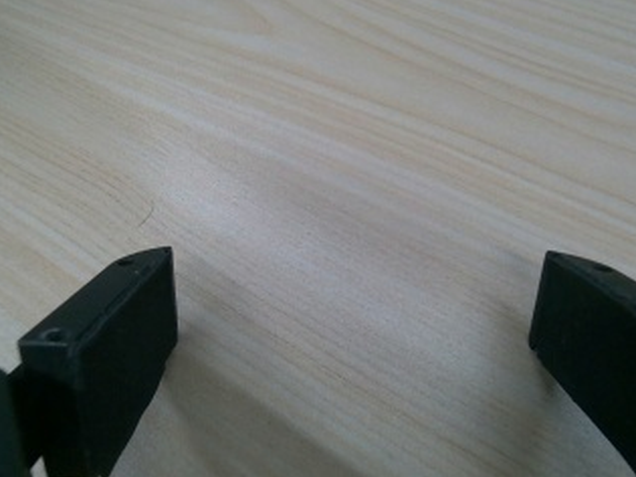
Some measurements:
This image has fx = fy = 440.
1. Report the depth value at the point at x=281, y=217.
roughly 0.117 metres
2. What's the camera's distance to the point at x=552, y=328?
roughly 0.083 metres
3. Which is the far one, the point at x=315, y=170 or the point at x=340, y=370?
the point at x=315, y=170
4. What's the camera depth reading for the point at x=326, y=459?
roughly 0.090 metres
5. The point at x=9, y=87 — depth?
roughly 0.140 metres
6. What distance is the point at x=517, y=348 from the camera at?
roughly 0.101 metres
